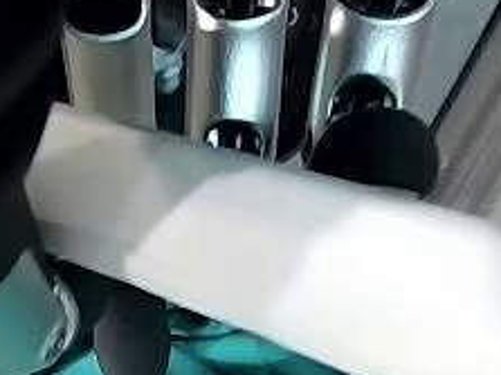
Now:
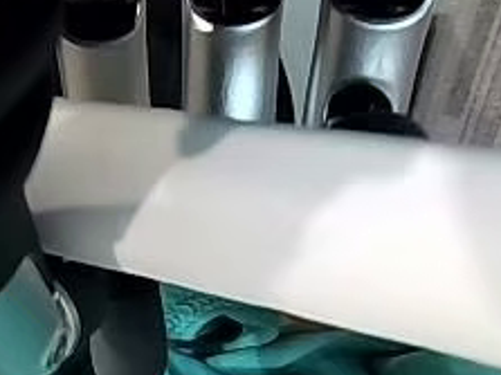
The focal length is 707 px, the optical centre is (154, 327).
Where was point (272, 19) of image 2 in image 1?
on the gripper
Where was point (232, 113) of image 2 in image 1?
on the gripper
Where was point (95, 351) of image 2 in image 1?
on the gripper
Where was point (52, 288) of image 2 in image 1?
on the gripper
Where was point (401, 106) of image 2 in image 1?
on the gripper
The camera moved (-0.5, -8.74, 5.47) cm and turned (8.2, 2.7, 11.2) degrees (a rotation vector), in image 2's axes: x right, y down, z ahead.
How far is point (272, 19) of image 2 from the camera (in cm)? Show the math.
In image 1: it moves with the camera, so can't triangulate
Depth by eye ≈ 10.9 cm
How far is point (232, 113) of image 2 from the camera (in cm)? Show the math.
In image 1: it moves with the camera, so can't triangulate
Depth by eye ≈ 11.7 cm
